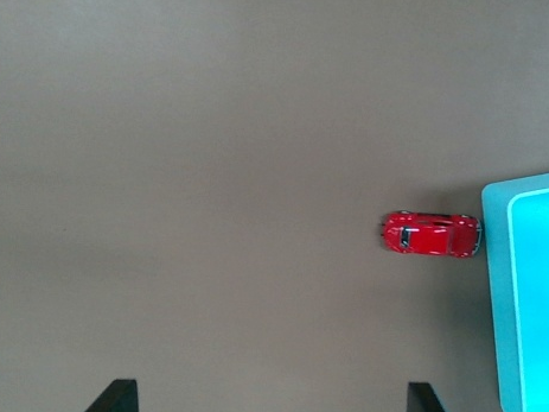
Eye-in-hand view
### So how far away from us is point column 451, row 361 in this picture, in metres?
0.554 m

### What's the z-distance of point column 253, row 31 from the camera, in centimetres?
49.0 cm

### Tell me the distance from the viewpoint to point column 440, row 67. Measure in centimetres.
48.0 cm

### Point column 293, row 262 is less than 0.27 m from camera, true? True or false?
false

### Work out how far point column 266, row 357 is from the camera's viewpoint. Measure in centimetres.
57.3 cm

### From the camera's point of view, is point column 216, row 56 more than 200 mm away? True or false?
true

